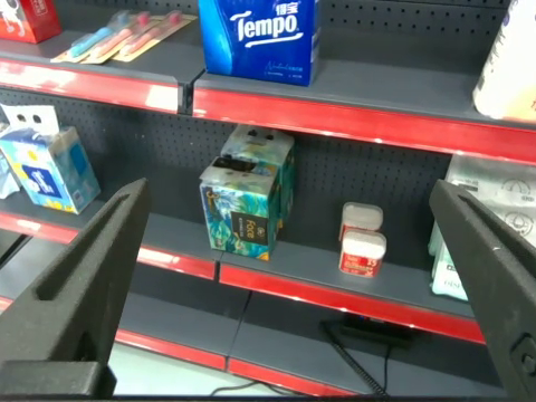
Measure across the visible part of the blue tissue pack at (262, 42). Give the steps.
Real size ≈ 15.7 cm
Endpoints: (203, 42), (318, 42)
Size in pixels = 318 - 203 = 115 px
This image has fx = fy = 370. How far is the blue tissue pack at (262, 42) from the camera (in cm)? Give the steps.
Distance from the camera = focal length * real size / size in pixels = 370 * 15.7 / 115 = 50.5 cm
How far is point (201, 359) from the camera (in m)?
0.947
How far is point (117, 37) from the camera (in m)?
0.585
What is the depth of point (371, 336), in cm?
99.6
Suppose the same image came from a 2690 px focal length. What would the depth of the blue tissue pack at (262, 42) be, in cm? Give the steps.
Distance from the camera = focal length * real size / size in pixels = 2690 * 15.7 / 115 = 367.2 cm
